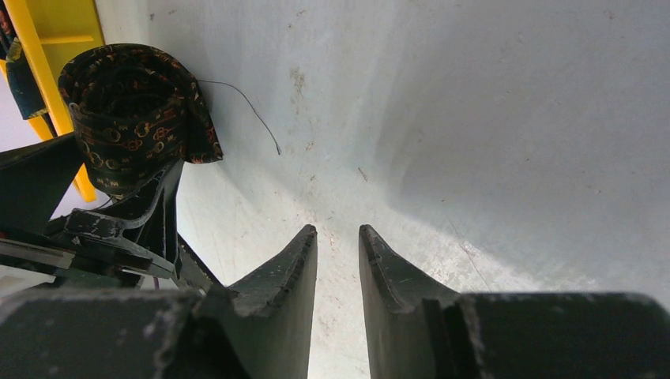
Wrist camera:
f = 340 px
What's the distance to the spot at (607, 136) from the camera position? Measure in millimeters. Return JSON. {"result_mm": 93}
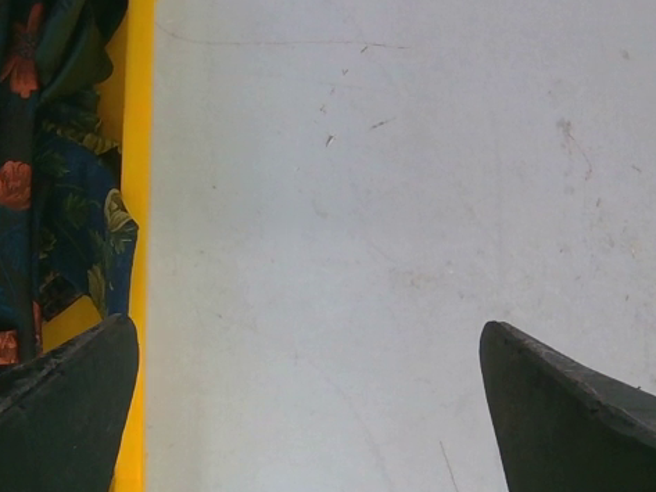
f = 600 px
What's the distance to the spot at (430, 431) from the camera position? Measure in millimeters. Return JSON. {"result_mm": 341}
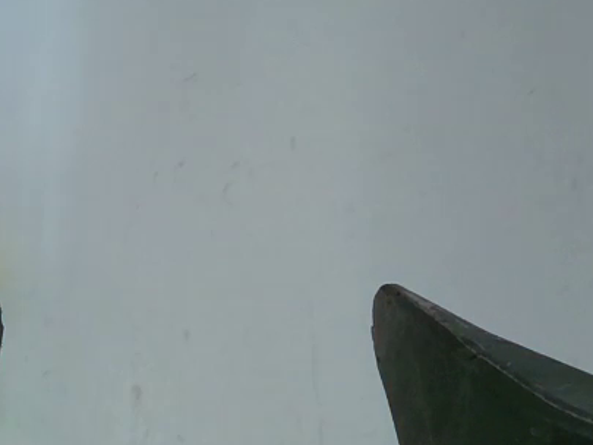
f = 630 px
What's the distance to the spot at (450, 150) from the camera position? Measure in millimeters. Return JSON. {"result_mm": 390}
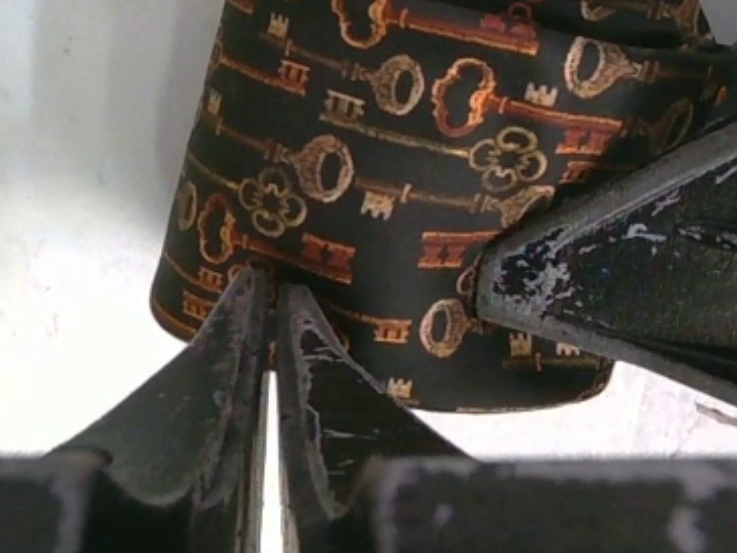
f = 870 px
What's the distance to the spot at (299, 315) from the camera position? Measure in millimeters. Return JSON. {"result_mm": 122}
